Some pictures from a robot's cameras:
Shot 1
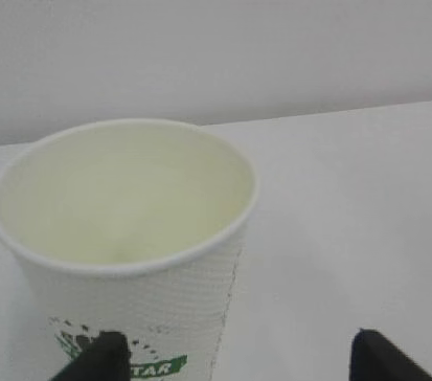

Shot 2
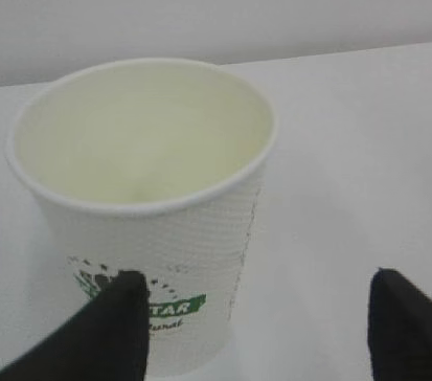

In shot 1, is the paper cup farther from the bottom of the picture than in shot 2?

no

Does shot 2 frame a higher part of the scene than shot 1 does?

no

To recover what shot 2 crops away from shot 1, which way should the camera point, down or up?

up

